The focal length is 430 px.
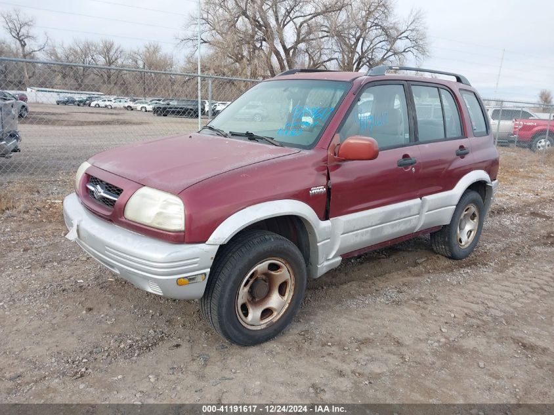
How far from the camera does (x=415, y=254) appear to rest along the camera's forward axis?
4936 mm

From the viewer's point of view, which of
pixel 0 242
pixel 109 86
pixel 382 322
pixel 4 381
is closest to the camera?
pixel 4 381

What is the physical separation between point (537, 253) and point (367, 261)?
2.25 m

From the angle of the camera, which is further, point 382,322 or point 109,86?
point 109,86

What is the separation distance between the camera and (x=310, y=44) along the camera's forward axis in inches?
1465

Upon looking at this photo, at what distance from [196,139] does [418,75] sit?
241 cm

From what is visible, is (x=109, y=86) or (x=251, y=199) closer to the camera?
(x=251, y=199)

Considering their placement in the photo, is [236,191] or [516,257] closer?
[236,191]

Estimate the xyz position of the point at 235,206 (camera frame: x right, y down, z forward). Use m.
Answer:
(-0.26, -0.01, 2.66)

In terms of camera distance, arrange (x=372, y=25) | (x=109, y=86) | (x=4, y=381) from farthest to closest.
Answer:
(x=372, y=25), (x=109, y=86), (x=4, y=381)

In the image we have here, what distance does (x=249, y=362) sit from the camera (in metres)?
2.87

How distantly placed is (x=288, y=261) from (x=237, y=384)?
0.87 metres

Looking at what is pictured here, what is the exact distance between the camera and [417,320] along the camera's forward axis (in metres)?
3.47

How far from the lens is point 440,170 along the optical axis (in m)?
4.07

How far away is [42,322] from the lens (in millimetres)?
3208

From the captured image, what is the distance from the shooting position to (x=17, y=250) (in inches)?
176

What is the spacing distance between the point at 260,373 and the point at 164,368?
63 centimetres

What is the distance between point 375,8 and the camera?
1443 inches

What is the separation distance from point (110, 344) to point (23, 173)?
661 cm

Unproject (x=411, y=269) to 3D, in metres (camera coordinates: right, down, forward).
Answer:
(1.42, 0.65, 4.51)

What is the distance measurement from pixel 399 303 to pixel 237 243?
1.76 m

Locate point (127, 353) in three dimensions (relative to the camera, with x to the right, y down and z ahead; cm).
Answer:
(-102, 100, 291)

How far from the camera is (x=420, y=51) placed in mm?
40834
